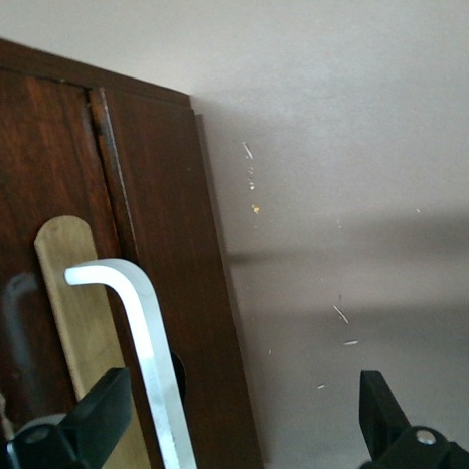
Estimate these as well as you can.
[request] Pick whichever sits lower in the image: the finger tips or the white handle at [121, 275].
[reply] The finger tips
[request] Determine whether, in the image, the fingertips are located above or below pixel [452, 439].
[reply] Above
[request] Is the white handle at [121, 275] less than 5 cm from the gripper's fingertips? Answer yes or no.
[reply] No
